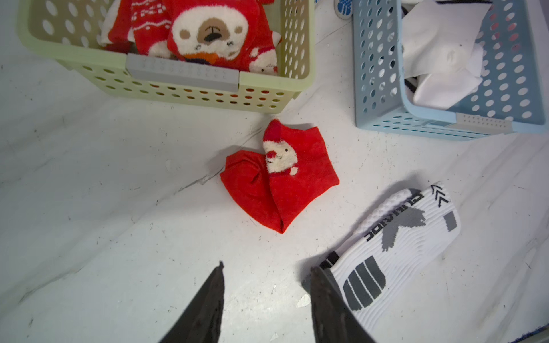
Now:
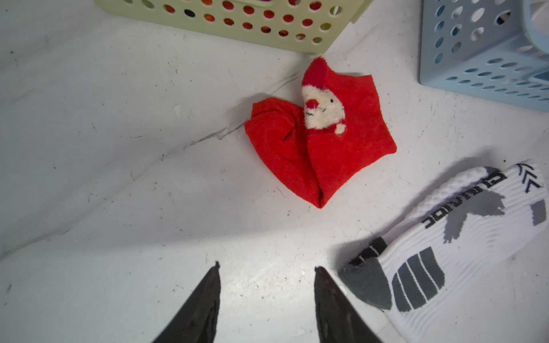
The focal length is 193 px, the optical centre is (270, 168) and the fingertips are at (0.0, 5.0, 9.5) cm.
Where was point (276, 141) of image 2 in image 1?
[245, 185]
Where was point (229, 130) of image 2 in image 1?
[209, 177]
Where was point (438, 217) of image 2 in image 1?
[376, 231]
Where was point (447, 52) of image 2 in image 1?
[369, 108]
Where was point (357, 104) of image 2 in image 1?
[307, 149]
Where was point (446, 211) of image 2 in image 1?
[382, 226]
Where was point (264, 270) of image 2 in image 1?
[242, 287]
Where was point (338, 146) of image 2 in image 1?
[293, 184]
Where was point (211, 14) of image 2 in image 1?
[192, 96]
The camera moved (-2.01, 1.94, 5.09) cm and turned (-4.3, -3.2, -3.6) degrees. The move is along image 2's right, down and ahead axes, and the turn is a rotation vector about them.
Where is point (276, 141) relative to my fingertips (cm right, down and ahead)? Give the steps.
Same point in image 1: (245, 185)
Lens distortion: small, but non-square pixels can throw off triangulation
Depth ~ 15.1 cm
Right of the camera = (x - centre x) * depth / focal length = (276 - 270) * 15.1 / 193 = 0.5 cm
Down from the camera = (y - centre y) * depth / focal length = (141 - 168) * 15.1 / 193 = -2.1 cm
From the fingertips = (right, down, depth) - fingertips = (0.5, -2.1, 15.1) - (0.0, 5.0, 9.5) = (0.5, -7.1, 5.6) cm
Between the fingers? no
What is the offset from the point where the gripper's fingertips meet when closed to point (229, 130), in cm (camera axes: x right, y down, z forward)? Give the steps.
Same point in image 1: (209, 177)
Lens distortion: small, but non-square pixels can throw off triangulation
Depth ~ 16.9 cm
Right of the camera ~ -3.6 cm
Down from the camera ~ -3.1 cm
From the fingertips = (right, down, depth) - fingertips = (-3.6, -3.1, 16.9) - (0.0, 5.0, 9.5) = (-3.6, -8.1, 7.4) cm
Between the fingers? no
